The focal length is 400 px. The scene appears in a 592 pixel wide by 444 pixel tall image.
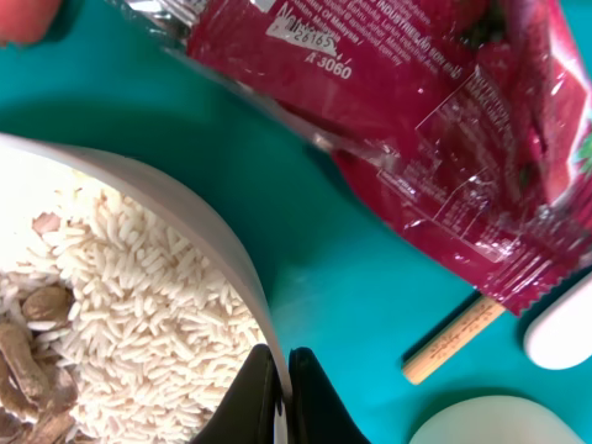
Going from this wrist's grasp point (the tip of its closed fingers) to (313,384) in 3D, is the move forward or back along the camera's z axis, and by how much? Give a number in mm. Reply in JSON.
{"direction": "back", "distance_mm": 22}

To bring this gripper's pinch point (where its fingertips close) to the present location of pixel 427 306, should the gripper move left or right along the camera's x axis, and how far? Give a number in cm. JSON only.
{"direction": "right", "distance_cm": 4.3}

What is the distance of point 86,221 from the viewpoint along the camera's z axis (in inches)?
3.64

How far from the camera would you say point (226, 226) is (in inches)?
4.20

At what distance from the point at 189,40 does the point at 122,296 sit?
6.1 cm

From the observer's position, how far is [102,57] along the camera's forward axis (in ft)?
0.310

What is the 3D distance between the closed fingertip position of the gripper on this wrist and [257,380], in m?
0.022

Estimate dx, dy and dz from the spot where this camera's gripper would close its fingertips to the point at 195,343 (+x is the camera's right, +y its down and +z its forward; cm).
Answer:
(-2.1, -0.4, 0.4)

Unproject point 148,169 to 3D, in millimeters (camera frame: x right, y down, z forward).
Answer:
(-38, -13, 101)

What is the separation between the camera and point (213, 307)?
3.84 inches

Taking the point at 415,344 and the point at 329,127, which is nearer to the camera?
the point at 329,127

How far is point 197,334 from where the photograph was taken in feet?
0.324

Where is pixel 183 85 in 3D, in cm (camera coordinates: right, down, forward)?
(-2.8, -3.3, 9.7)

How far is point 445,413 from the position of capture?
13.1 centimetres

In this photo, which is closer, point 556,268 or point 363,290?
point 556,268

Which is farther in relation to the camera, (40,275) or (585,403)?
(585,403)

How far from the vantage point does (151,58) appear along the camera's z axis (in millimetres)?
95

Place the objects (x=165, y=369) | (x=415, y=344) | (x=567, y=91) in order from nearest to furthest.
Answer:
(x=567, y=91) < (x=165, y=369) < (x=415, y=344)

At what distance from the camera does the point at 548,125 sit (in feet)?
0.244

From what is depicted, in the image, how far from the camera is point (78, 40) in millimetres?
93

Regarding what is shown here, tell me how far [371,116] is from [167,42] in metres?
0.050

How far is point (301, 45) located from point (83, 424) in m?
0.110

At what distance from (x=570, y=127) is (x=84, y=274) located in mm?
112

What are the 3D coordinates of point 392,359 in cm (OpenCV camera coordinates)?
(3.1, 4.4, 12.8)

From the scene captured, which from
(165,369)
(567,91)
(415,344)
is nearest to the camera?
(567,91)

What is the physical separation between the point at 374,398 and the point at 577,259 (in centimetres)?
7.7
